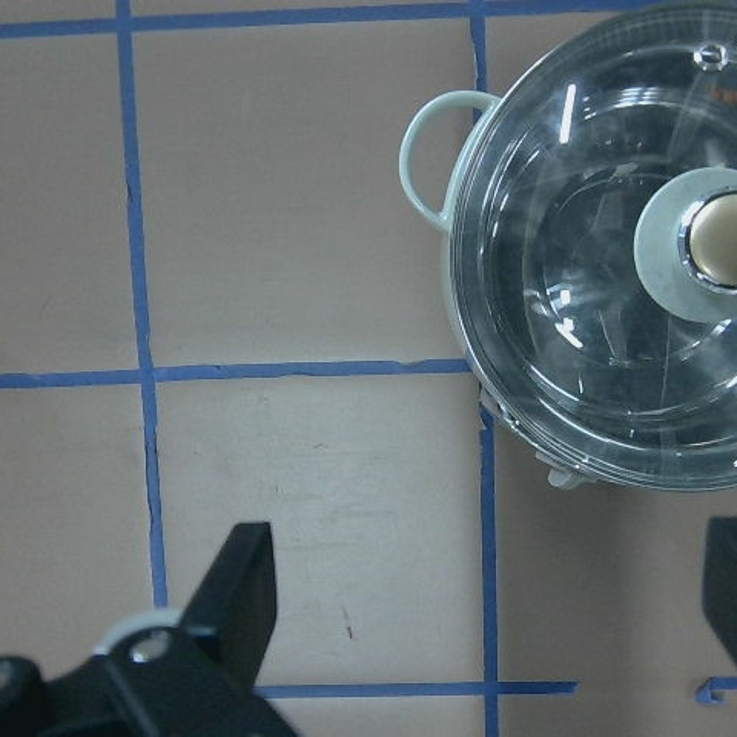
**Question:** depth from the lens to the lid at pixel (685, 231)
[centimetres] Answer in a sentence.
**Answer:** The estimated depth of the lid at pixel (685, 231) from the camera is 30.1 centimeters.

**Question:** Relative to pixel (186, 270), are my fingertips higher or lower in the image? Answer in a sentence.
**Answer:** The fingertips are lower in the image.

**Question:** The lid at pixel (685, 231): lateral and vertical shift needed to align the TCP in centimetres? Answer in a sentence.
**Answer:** You point straight at the lid at pixel (685, 231) after moving 8.9 centimeters to the right and 6.4 centimeters up.

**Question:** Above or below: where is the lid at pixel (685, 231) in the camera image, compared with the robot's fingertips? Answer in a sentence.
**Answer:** In the camera image, the lid at pixel (685, 231) is above the robot's fingertips.

